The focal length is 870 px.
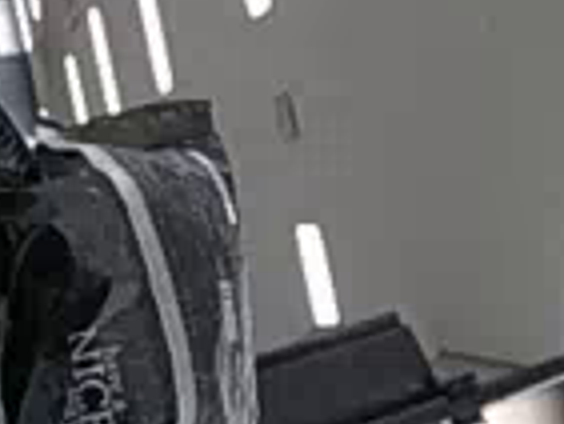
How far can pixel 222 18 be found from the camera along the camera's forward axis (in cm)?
505.1

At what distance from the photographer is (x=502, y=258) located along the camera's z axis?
295.4 centimetres

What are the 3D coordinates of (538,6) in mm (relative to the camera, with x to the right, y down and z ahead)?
(750, -603, 2503)

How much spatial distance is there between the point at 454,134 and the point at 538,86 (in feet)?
1.71

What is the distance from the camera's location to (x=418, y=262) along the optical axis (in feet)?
11.55

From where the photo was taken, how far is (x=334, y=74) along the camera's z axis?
3839 mm

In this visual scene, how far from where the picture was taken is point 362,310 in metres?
4.13

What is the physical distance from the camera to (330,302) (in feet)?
14.72

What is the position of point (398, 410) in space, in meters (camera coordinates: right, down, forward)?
(0.242, 0.412, 1.800)

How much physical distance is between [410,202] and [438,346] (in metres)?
0.60

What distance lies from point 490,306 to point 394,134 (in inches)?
32.00

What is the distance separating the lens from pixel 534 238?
2.77m

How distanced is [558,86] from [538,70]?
0.09 metres

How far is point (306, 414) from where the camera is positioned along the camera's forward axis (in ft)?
5.80

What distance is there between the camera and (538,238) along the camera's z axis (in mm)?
2740

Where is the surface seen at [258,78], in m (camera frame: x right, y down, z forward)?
(-0.127, -0.731, 4.721)
